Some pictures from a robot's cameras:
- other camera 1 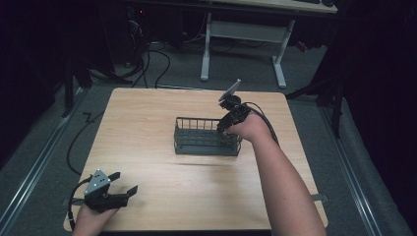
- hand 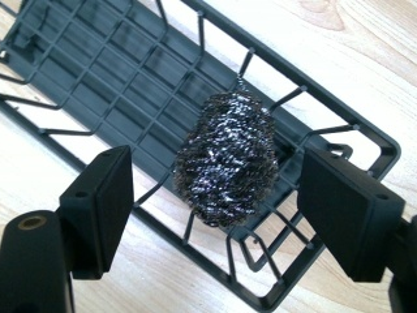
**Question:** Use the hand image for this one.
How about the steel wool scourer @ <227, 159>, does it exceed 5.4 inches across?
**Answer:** No.

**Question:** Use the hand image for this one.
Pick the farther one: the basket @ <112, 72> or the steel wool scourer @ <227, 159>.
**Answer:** basket

